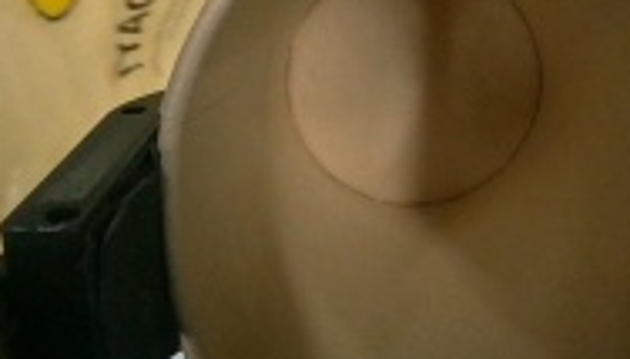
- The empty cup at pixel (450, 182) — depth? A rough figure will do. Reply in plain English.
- The camera is separated from the empty cup at pixel (450, 182) by 0.16 m.
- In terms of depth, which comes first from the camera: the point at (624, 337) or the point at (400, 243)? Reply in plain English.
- Of the two, the point at (624, 337) and the point at (400, 243), the one nearest the camera is the point at (624, 337).
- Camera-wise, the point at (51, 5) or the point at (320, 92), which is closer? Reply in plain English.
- Out of the point at (51, 5) and the point at (320, 92), closest to the camera is the point at (320, 92).
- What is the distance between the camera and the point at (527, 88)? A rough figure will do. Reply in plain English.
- Looking through the camera, the point at (527, 88) is about 0.15 m away.
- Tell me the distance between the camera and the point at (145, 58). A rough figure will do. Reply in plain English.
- In this image, the depth of the point at (145, 58) is roughly 0.30 m.
